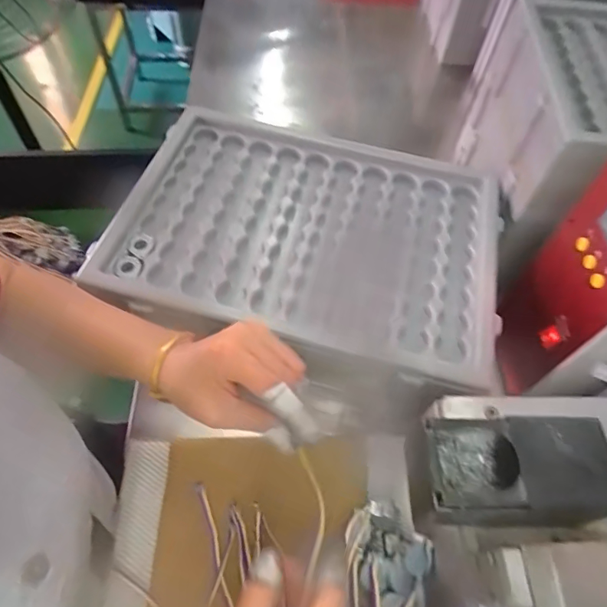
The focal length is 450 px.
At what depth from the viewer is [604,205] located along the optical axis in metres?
0.369

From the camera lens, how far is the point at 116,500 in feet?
1.370

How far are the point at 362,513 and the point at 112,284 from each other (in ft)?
1.014

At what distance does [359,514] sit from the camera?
390mm

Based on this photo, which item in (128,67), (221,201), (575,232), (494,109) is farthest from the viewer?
(128,67)

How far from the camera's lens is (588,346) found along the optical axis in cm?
38.1

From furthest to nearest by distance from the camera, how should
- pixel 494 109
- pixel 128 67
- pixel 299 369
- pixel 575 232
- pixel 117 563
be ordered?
pixel 128 67
pixel 494 109
pixel 575 232
pixel 117 563
pixel 299 369

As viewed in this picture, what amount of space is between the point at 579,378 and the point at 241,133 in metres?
0.461

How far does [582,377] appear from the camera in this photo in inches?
15.57

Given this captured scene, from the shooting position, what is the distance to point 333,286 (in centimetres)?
45.3

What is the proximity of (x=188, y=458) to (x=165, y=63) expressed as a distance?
103.44 inches

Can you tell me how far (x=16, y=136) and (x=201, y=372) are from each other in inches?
48.08

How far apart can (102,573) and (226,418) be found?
20.5 cm

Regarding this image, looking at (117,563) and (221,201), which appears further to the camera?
(221,201)

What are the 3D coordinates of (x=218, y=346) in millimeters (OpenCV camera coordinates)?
(-53, 26, 278)

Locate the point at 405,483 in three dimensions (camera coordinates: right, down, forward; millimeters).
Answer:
(88, 157, 389)

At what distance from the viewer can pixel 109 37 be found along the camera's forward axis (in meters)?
2.130

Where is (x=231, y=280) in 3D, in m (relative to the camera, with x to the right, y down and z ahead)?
(-0.073, -0.024, 0.453)

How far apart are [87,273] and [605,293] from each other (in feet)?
1.529

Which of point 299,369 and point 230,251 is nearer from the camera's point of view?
point 299,369

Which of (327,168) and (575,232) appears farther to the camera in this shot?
(327,168)

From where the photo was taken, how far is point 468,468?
0.316 m

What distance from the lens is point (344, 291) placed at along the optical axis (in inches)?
17.68
